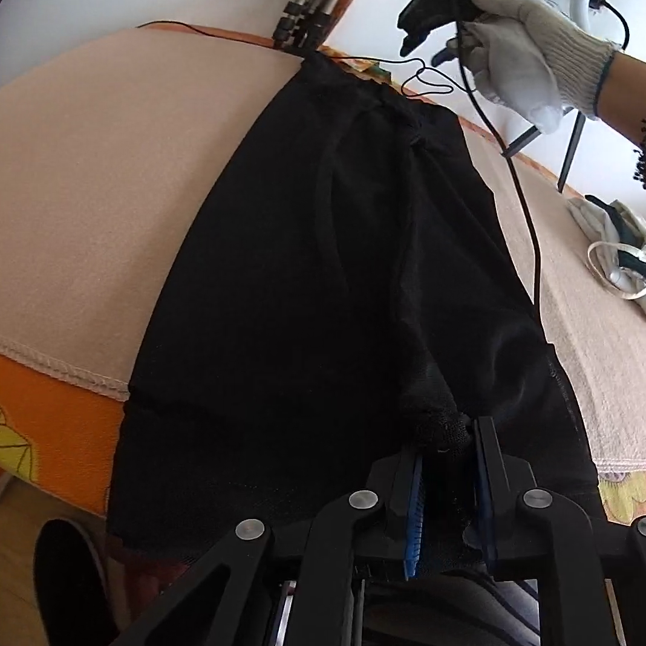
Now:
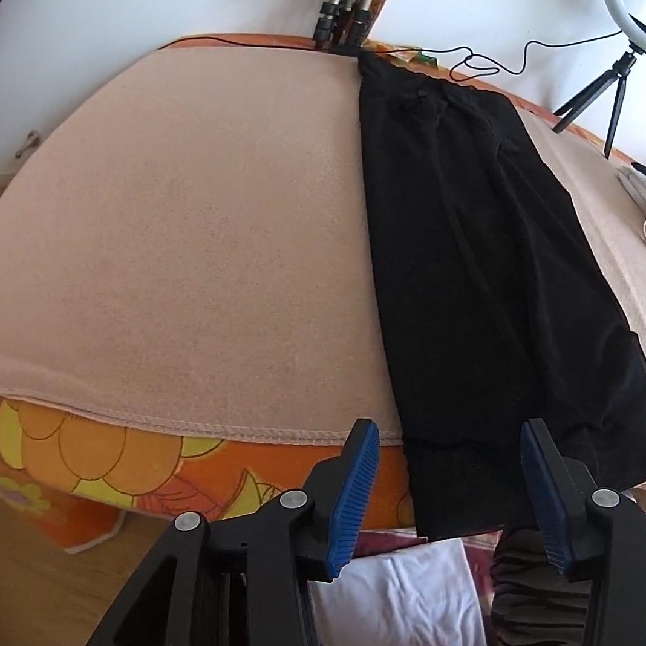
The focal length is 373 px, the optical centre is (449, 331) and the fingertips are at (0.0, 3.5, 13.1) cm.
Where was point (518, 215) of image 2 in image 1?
[410, 190]
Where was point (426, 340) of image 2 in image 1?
[224, 288]
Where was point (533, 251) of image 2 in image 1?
[415, 222]
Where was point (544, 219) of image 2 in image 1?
[449, 206]
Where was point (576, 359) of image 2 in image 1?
[449, 356]
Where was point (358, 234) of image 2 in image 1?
[209, 184]
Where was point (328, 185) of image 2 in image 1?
[205, 141]
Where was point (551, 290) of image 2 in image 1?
[434, 273]
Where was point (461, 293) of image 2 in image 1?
[301, 250]
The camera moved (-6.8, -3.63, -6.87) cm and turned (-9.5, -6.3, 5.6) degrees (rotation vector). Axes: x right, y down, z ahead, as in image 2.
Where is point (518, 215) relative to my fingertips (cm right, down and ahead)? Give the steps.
Same point in image 1: (410, 190)
Lens distortion: small
Without the rotation = (410, 190) rotated by (9.5, 6.3, -5.6) degrees = (432, 118)
Parallax in y = 118 - 215 = -97 px
Pixels from centre = 118 - 331 = -213 px
Depth = (focal length · move down - pixels from centre · move ahead) / parallax = (373 · (-3.63) - (-213) · (-6.87)) / (-97) = (-1353.99 - 1463.31) / (-97) = -2817.3 / (-97) = 29.0 cm
Right of the camera ≈ 5.6 cm
Down from the camera ≈ -9.5 cm
Offset = (right, down, depth) - fingertips = (5.6, -9.5, 29.0) - (0.0, 3.5, 13.1) = (5.6, -13.0, 15.9) cm
Would the fingertips close on that exact spot? no
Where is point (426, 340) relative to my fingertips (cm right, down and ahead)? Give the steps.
Same point in image 1: (224, 288)
Lens distortion: too large to triangulate
Depth by eye ≈ 20.2 cm
Right of the camera = (x - centre x) · depth / focal length = (426 - 449) · 20.2 / 373 = -1.2 cm
Down from the camera = (y - centre y) · depth / focal length = (340 - 331) · 20.2 / 373 = 0.5 cm
Offset = (right, down, depth) - fingertips = (-1.2, 0.5, 20.2) - (0.0, 3.5, 13.1) = (-1.2, -3.0, 7.1) cm
Would the fingertips close on that exact spot? no
